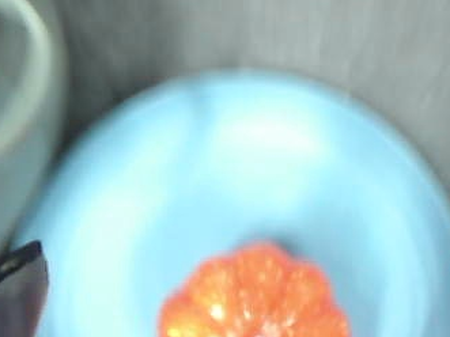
In this image, the blue plate at (x=214, y=162) sits on the gripper's left.
From where the picture was taken, the pumpkin at (x=253, y=330) is about 8.9 inches away.
To point straight at the pumpkin at (x=253, y=330), the robot's hand shifts in its camera picture down.
The distance from the camera to the blue plate at (x=214, y=162) is 12.1 inches.
